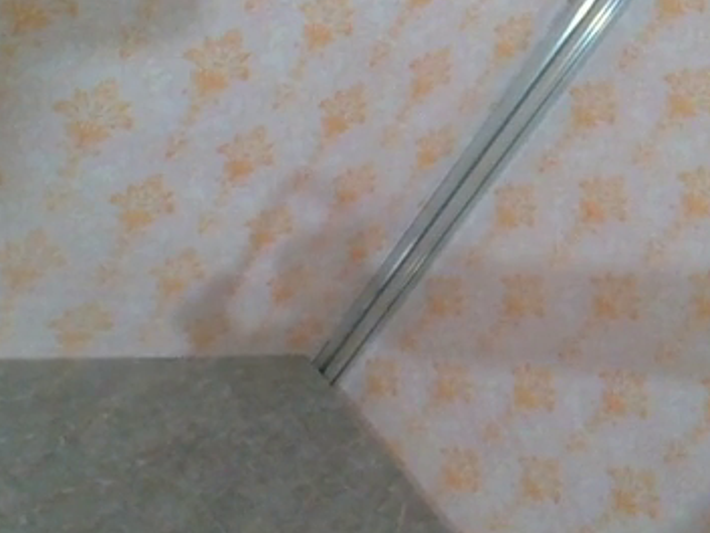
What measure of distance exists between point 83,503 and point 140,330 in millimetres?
198

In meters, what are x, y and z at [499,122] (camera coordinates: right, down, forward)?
(0.146, -0.145, 0.824)

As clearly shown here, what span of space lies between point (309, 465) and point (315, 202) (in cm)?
25.0

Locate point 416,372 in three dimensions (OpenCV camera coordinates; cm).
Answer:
(6.9, 12.1, 89.1)

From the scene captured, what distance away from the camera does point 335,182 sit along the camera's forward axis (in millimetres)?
754

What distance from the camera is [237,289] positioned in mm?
768

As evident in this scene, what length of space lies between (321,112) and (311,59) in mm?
55

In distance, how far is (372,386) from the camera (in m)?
0.928

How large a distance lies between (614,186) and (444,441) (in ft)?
1.050

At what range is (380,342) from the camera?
92.6 cm

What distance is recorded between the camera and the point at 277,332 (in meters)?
0.858

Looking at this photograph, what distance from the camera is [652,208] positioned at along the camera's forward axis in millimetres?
747

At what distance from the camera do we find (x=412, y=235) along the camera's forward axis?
877 millimetres

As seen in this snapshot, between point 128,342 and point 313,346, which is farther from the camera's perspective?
point 313,346

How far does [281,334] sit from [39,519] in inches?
15.03

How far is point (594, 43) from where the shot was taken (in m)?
0.789

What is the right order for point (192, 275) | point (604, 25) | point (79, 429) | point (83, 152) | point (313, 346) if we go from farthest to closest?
point (313, 346) → point (604, 25) → point (192, 275) → point (79, 429) → point (83, 152)

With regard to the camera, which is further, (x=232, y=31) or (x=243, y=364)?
(x=243, y=364)

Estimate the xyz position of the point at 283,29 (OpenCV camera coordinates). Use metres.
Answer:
(-0.052, -0.172, 0.601)

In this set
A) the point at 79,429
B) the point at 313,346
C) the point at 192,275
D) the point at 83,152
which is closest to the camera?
the point at 83,152

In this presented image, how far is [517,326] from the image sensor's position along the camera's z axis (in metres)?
0.821

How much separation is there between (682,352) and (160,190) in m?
0.480
